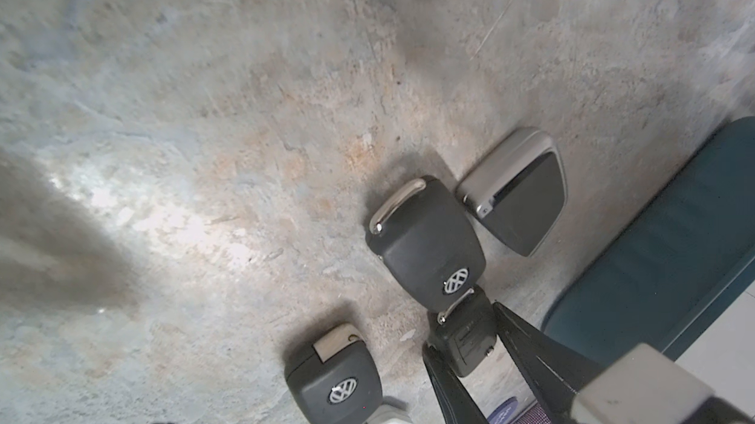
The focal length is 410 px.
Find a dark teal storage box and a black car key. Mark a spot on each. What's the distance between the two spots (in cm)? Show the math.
Dark teal storage box: pixel (748, 192), depth ~ 25.7 cm
Black car key: pixel (421, 237), depth ~ 13.3 cm
Offset in the image plane ~ 22.4 cm
Depth offset = 25.7 - 13.3 = 12.4 cm
Distance = sqrt(offset in the image plane**2 + depth offset**2) = sqrt(22.4**2 + 12.4**2) = 25.6 cm
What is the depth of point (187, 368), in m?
0.127
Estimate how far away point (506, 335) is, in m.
0.215
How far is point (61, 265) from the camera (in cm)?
8.9
